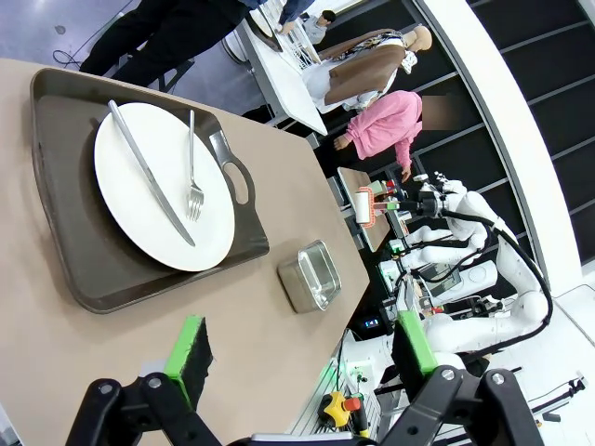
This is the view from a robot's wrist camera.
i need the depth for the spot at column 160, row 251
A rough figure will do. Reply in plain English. It's 0.4 m away.
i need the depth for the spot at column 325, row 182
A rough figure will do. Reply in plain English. It's 1.2 m away.
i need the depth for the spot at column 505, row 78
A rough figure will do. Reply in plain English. It's 3.2 m away.
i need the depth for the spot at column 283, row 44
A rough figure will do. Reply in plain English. It's 1.4 m away.
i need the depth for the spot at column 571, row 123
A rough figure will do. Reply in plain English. It's 2.9 m away.
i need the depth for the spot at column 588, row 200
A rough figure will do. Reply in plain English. It's 3.0 m away.
